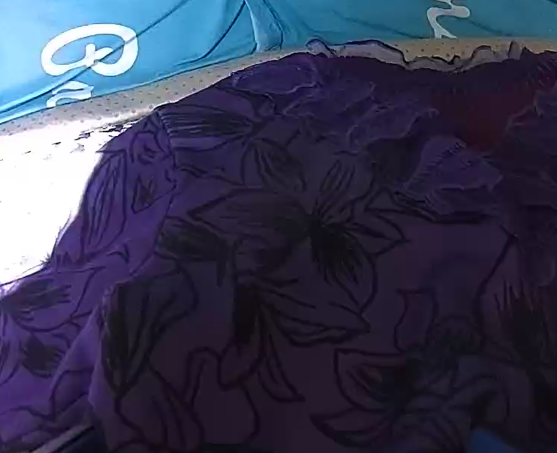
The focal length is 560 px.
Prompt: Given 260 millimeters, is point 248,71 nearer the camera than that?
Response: No.

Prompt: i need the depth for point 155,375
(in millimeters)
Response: 193 millimeters.

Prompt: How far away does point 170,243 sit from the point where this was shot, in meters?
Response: 0.249 meters.

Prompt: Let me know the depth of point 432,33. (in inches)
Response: 16.9 inches.

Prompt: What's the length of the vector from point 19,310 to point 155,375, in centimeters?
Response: 8.9 centimeters.

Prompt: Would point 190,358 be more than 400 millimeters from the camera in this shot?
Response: No.

